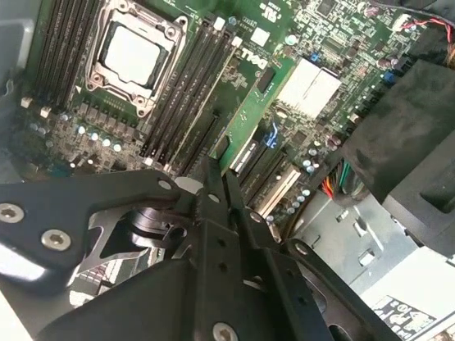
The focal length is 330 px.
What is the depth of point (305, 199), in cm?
36.5
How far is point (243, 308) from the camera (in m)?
0.075
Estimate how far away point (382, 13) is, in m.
0.272
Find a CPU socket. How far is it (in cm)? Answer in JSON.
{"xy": [138, 45], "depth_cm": 29.3}
